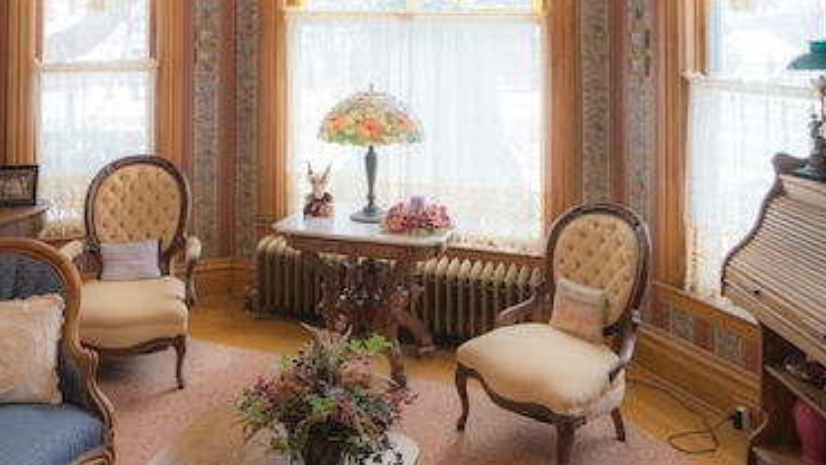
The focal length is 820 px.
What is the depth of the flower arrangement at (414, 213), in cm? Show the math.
Edges: (383, 221), (452, 221)
True size ≈ 38.7 cm
Size in the image = 452 - 383 = 69 px
Depth = focal length · true size / size in the image = 820 · 38.7 / 69 = 459.9 cm
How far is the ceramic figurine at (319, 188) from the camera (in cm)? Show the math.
Edges: (311, 163), (311, 217)
True size ≈ 32.3 cm
Size in the image = 217 - 163 = 54 px
Depth = focal length · true size / size in the image = 820 · 32.3 / 54 = 490.5 cm
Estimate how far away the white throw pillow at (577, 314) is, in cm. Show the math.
Edges: (552, 299), (605, 316)
True size ≈ 26.5 cm
Size in the image = √((605 - 552)² + (316 - 299)²) = 56 px
Depth = focal length · true size / size in the image = 820 · 26.5 / 56 = 388.0 cm
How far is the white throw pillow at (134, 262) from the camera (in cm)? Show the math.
Edges: (98, 262), (160, 258)
True size ≈ 36.9 cm
Size in the image = √((160 - 98)² + (262 - 258)²) = 62 px
Depth = focal length · true size / size in the image = 820 · 36.9 / 62 = 488.0 cm
